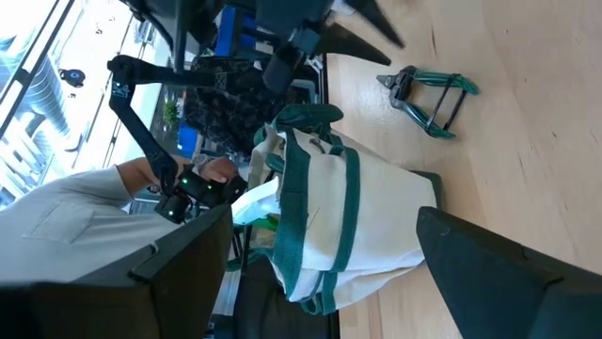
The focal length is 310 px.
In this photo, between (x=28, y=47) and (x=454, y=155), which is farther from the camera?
(x=28, y=47)

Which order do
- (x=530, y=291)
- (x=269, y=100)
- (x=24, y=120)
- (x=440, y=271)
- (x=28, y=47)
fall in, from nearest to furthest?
(x=530, y=291) < (x=440, y=271) < (x=269, y=100) < (x=28, y=47) < (x=24, y=120)

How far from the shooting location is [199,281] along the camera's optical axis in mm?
79

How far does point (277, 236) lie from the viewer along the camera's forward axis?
0.204 meters

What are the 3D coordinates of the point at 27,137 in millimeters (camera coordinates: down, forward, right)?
(-326, 3288, -2953)

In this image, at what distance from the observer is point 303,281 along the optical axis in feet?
0.700

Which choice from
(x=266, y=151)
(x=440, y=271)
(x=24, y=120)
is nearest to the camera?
(x=440, y=271)

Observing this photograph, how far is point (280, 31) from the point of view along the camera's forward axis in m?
0.259

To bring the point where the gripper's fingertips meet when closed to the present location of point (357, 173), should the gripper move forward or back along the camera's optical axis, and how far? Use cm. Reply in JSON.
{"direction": "forward", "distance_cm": 10.1}

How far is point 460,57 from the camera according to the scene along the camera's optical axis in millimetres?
269

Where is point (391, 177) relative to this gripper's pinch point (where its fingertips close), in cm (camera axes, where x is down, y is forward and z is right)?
(-1.1, 10.9, 5.5)

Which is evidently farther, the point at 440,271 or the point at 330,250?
the point at 330,250

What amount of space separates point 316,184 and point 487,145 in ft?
0.440

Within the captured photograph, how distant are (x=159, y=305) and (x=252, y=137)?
6.474 feet

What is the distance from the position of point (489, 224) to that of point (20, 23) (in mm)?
3626

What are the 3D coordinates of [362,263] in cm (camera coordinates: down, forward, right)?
(6.5, 20.8, 4.3)

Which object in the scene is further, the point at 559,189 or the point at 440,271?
the point at 559,189

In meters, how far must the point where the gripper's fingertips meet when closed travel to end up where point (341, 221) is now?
0.096

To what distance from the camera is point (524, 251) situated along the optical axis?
72 mm

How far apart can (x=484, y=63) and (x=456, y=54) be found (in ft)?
0.117

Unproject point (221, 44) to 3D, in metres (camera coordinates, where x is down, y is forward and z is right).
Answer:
(-1.298, 3.233, -0.831)

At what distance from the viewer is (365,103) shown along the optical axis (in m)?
0.412

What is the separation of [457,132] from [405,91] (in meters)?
0.087

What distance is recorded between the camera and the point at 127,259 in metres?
0.066

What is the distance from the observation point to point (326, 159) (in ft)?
0.719

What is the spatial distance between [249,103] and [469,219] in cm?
176.6

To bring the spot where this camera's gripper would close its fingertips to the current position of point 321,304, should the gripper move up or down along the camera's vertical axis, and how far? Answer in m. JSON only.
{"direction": "down", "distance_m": 0.084}
